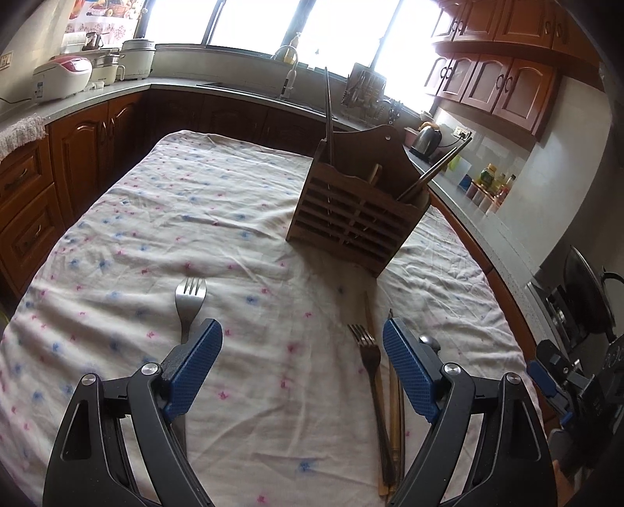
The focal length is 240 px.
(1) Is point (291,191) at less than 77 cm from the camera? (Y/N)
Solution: Y
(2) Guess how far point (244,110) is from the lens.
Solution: Around 105 cm.
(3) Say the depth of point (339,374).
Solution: Close to 20 cm.
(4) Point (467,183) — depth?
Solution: I'd say 117 cm.
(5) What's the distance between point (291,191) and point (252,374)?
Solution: roughly 33 cm
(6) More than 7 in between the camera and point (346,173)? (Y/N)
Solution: Y
